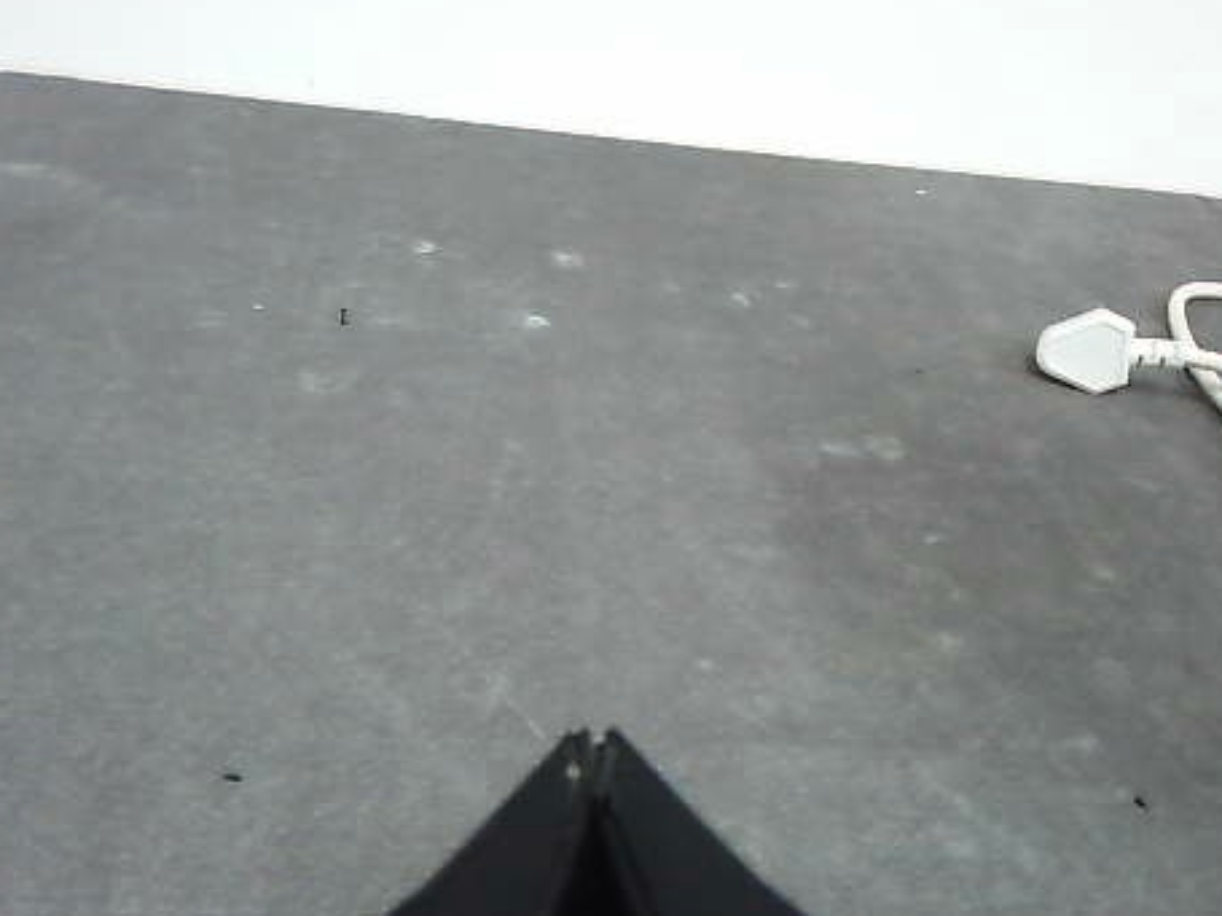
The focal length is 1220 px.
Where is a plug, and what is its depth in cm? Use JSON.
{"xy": [1083, 350], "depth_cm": 50.5}
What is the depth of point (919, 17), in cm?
69.5
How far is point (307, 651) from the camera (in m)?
0.31
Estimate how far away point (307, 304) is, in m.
0.48
